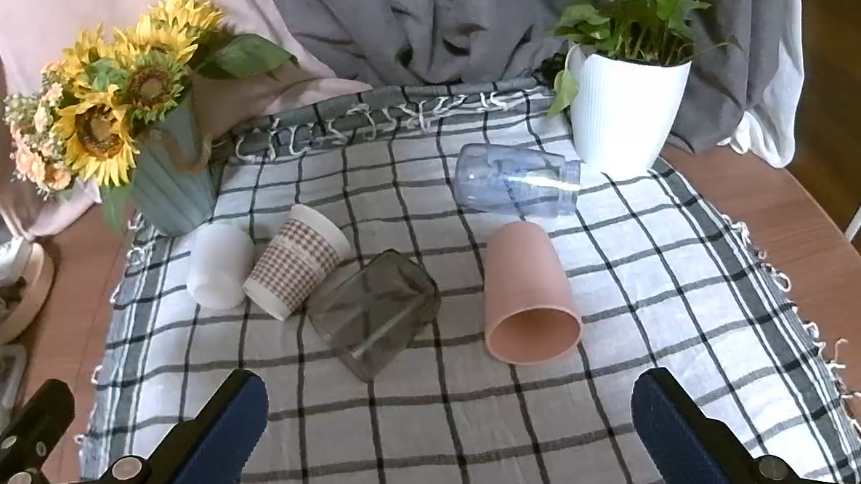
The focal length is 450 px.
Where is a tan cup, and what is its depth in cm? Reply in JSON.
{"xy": [533, 271], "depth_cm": 33.8}
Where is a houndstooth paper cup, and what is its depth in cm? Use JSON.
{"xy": [306, 248], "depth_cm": 38.8}
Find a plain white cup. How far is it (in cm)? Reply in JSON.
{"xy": [222, 248], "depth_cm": 39.2}
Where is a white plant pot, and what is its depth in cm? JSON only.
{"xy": [625, 107], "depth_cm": 43.1}
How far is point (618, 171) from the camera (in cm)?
50.4
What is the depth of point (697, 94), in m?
0.511
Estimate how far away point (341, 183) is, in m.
0.535
